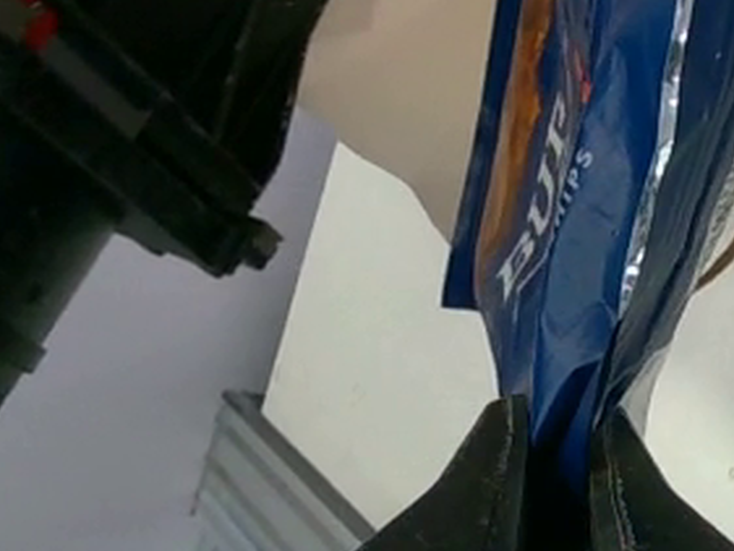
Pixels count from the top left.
- farther of the dark blue packet @ (615, 105) and the point at (124, 460): the point at (124, 460)
- measured depth of the point at (638, 103): 4.8 in
- the point at (3, 547) camera distance: 27.5 in
- estimated depth of the point at (406, 1): 11.9 in
- the point at (440, 332) distance from lens: 22.1 in
- camera range to the point at (265, 351): 29.1 in
- camera range to the point at (291, 254): 27.9 in
- true distance the dark blue packet @ (615, 105) to the point at (3, 547): 25.8 in
